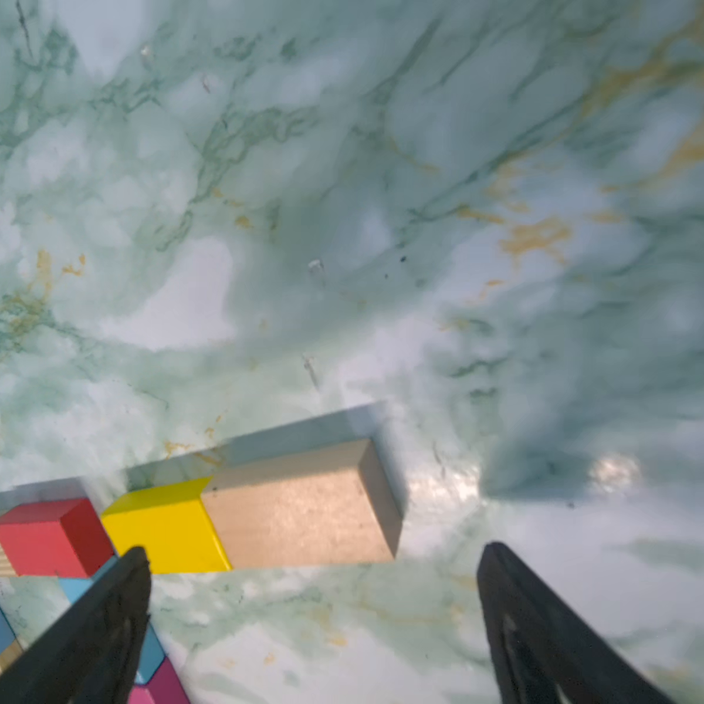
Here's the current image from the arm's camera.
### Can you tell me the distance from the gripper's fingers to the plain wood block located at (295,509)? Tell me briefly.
About 2.0 centimeters straight-line.

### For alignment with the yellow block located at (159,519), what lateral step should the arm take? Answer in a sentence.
It comes to 5.2 centimeters left.

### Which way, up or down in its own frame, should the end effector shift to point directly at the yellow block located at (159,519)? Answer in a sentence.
Shift down.

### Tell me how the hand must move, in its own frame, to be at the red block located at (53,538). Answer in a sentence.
Move the gripper 11.0 centimeters left, 5.9 centimeters down and 5.5 centimeters forward.

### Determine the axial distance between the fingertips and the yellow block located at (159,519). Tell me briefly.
3.6 centimeters.

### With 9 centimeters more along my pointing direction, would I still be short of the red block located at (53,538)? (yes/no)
No

